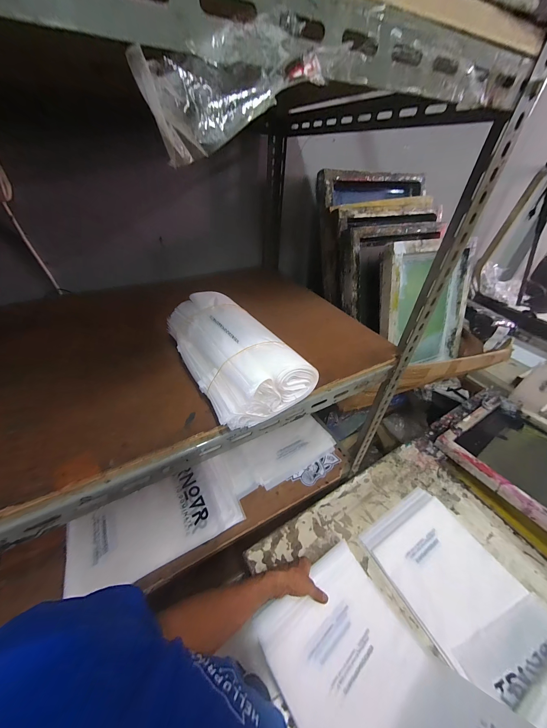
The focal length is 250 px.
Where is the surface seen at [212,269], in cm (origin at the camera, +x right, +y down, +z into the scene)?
(-22.0, -34.2, 90.0)

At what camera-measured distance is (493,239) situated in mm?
1342

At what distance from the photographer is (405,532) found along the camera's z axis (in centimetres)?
63.7

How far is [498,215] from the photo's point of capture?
128.5 centimetres

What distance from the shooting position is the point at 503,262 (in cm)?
158.9

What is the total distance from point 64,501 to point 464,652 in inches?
29.35

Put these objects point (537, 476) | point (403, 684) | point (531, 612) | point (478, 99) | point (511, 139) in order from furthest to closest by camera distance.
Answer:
point (537, 476) → point (531, 612) → point (403, 684) → point (511, 139) → point (478, 99)

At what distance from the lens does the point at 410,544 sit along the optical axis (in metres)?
0.62

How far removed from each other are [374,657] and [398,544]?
0.21 meters

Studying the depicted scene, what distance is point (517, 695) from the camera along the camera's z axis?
1.414 ft

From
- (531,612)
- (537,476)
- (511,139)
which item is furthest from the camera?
(537,476)

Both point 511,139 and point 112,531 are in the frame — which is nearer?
point 511,139

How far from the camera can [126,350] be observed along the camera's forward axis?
0.54 meters

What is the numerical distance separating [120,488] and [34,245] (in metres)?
0.66

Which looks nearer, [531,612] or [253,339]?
[253,339]

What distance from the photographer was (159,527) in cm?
59.3

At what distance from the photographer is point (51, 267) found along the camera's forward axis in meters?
0.65

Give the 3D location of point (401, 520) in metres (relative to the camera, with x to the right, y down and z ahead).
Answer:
(0.337, 0.414, 0.658)

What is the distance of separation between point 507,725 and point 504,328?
1.23 meters

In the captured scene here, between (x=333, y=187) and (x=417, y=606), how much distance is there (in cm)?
111.3

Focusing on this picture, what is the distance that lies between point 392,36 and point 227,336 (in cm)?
31.8

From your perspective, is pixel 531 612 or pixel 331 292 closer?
pixel 531 612

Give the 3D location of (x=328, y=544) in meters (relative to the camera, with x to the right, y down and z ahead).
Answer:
(0.136, 0.447, 0.616)
